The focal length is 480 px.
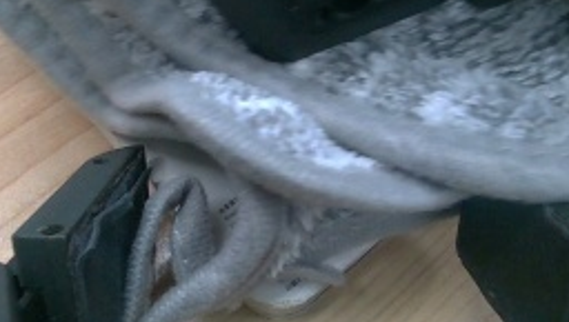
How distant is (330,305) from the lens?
0.101 metres

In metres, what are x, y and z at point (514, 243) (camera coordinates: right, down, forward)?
(0.036, 0.013, 0.076)

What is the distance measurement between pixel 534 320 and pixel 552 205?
0.058 ft

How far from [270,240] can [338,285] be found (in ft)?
0.085

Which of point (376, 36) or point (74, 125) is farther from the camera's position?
point (74, 125)

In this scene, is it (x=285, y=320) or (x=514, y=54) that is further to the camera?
(x=285, y=320)

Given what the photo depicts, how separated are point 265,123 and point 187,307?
0.035 m

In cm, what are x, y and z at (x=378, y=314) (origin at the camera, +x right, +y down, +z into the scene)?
(2.0, 3.3, 10.2)

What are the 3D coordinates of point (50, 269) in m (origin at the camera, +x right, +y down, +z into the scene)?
(-0.033, 0.015, 0.066)

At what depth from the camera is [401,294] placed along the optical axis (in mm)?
105

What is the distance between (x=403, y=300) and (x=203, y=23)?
0.071m

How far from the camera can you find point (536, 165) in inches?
2.83

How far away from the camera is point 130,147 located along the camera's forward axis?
0.091 m

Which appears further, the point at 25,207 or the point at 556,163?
the point at 25,207

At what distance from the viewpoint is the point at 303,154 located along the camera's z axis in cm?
6.8

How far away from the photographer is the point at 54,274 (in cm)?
6.6

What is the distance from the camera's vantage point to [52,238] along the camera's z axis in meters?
0.066

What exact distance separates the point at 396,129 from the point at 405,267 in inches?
1.89

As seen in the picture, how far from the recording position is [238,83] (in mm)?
74

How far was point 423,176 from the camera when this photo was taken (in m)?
0.071

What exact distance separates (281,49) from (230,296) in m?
0.041
